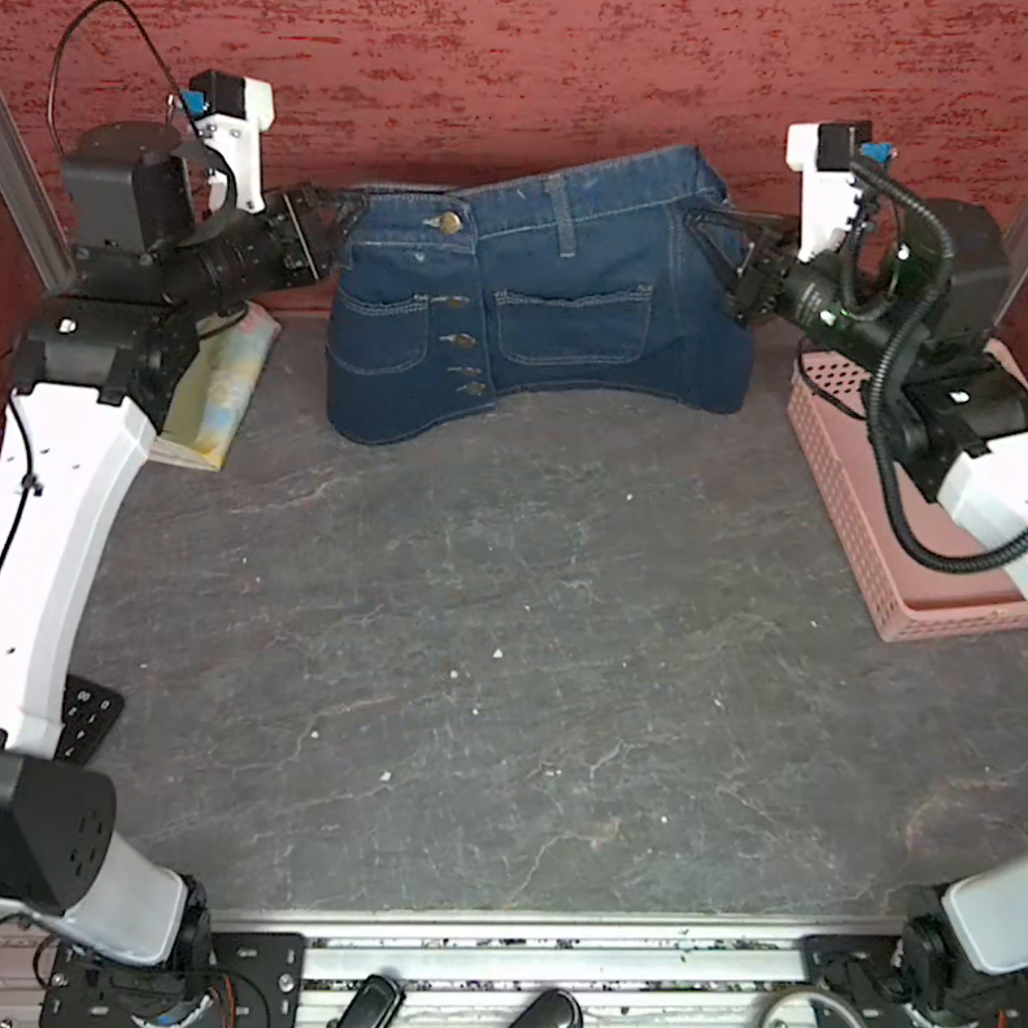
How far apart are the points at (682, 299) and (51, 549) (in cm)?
49.7
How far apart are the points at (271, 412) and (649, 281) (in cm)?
56.9
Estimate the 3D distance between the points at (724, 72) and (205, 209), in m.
0.601
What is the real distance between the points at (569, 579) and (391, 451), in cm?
26.2
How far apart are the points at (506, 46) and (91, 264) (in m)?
0.579
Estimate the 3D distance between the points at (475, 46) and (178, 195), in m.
0.521
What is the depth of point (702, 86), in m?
1.010
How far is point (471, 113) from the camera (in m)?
1.030
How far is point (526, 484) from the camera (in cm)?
107.9
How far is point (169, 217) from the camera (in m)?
0.535
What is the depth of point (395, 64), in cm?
98.8
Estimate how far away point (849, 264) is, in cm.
63.7
